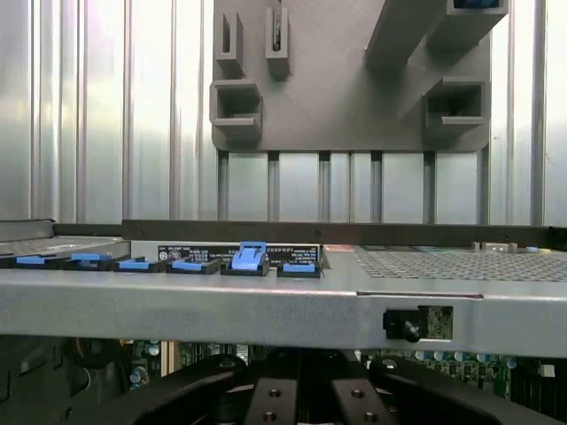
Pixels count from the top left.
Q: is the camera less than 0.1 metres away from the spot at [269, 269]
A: No
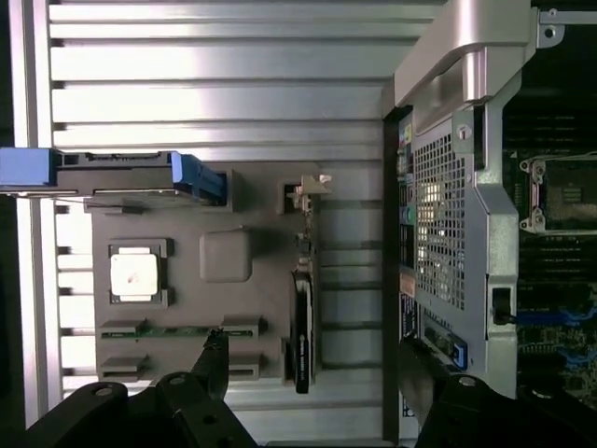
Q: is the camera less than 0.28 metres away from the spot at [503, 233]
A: Yes
